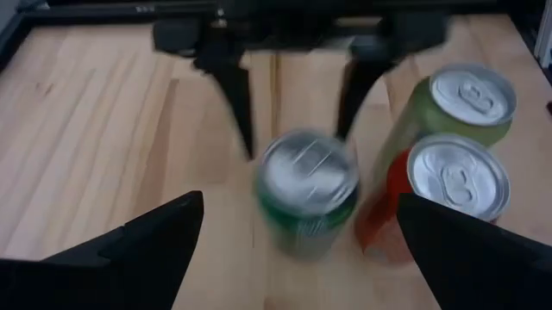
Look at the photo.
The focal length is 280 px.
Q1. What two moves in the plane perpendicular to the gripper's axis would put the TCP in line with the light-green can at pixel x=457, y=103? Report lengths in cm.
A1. 10.9 cm to the right, 2.6 cm up

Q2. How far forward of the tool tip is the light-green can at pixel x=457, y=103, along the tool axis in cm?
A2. 9.0 cm

